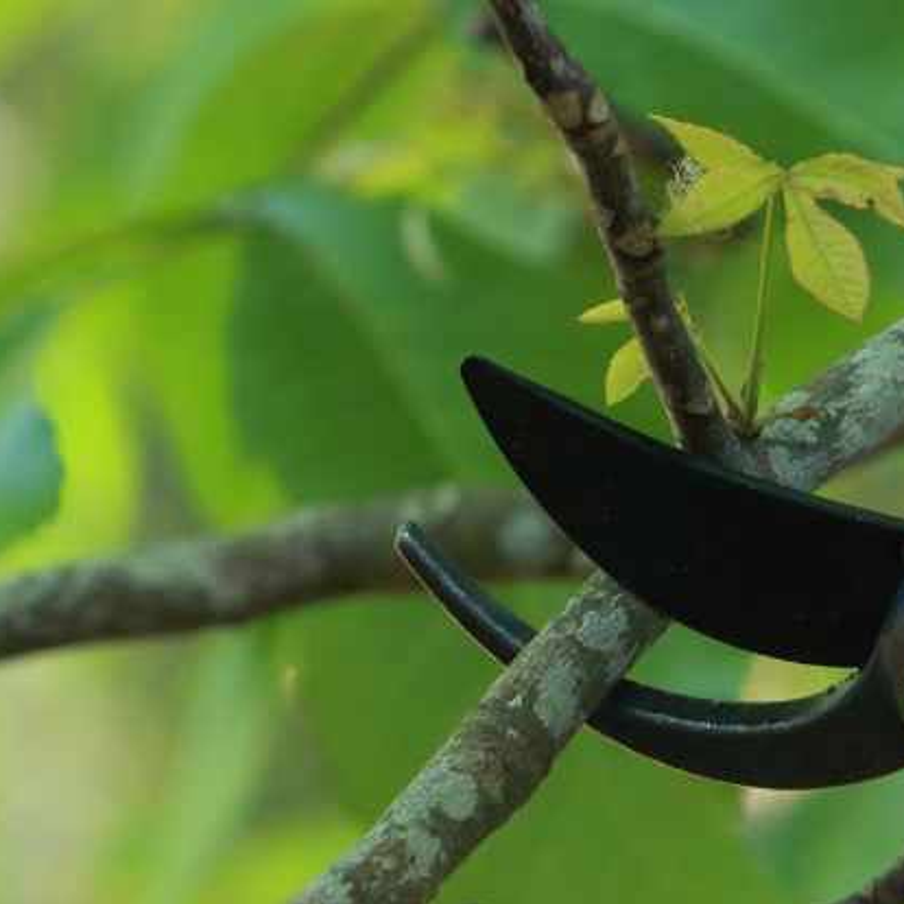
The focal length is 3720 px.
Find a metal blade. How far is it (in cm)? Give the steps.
Pixel: (712, 529)
Endpoints: (464, 381), (887, 603)
Span in pixels = √((887 - 464)² + (603 - 381)²) = 478 px
Real span ≈ 5.9 cm
Distance from the camera = focal length × real span / span in pixels = 3720 × 5.9 / 478 = 45.9 cm
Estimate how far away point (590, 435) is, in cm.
45.6
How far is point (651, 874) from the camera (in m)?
0.607
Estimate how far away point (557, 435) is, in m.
0.456
